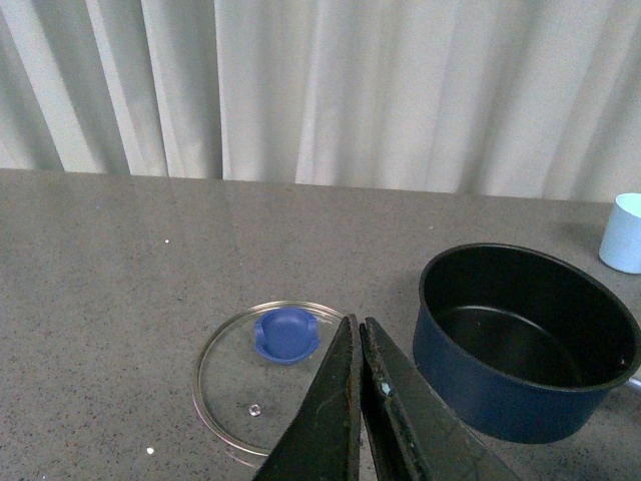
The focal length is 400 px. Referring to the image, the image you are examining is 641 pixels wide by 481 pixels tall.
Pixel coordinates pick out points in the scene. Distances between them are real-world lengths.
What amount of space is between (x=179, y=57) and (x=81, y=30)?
0.537 ft

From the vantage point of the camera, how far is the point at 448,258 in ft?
1.269

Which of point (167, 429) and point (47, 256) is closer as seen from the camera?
point (167, 429)

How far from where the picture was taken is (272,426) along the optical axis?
0.324m

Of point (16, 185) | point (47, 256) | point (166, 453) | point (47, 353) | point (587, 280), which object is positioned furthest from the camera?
point (16, 185)

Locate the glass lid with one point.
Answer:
(236, 385)

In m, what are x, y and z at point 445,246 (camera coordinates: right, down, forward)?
(0.173, -0.001, 0.548)

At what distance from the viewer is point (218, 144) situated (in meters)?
0.695

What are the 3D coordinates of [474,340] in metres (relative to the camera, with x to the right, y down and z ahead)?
(0.157, 0.094, 0.402)

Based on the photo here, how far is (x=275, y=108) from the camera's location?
64.5 cm

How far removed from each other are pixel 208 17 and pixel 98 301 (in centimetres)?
42.3

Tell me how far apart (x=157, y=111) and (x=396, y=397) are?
2.291 feet

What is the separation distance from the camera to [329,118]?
2.080 ft

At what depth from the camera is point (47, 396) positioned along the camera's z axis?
1.131 feet

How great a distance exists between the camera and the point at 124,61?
1.942 ft

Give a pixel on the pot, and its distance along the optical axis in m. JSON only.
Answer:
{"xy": [522, 352], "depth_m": 0.392}

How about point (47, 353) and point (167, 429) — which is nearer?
point (167, 429)

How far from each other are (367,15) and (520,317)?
1.477 feet

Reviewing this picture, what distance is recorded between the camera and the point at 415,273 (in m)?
0.498
